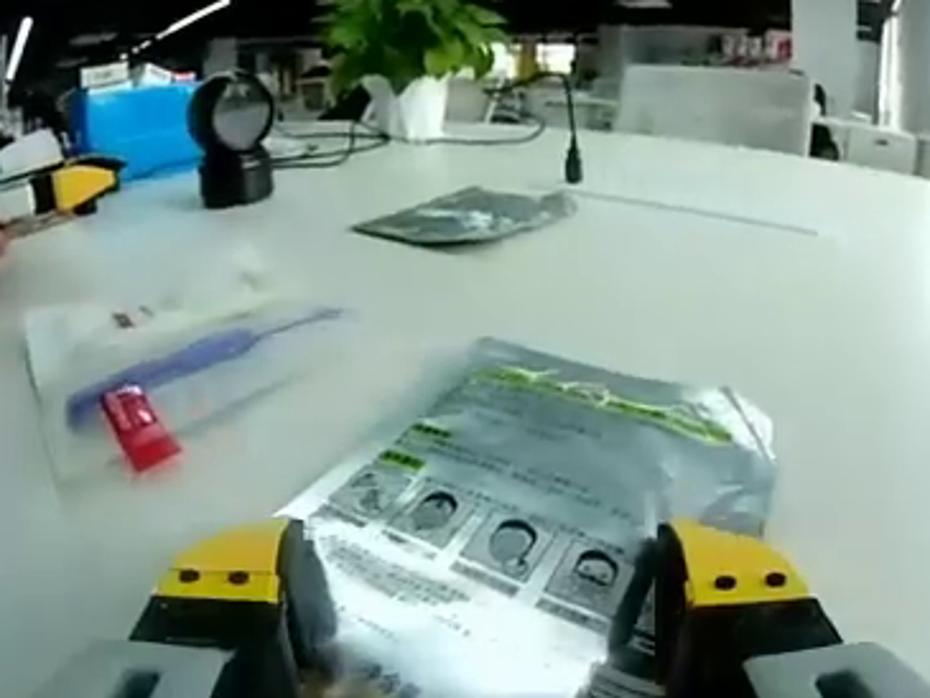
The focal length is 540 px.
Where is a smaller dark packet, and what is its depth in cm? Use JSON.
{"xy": [467, 217], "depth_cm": 40.4}
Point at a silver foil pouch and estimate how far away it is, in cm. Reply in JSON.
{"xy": [521, 523], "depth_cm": 12.4}
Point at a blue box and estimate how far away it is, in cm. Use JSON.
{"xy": [141, 123], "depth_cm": 67.1}
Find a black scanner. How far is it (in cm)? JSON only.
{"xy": [235, 136], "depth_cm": 48.4}
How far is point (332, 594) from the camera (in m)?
0.100
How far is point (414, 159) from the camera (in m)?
0.729
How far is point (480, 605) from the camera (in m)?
0.101
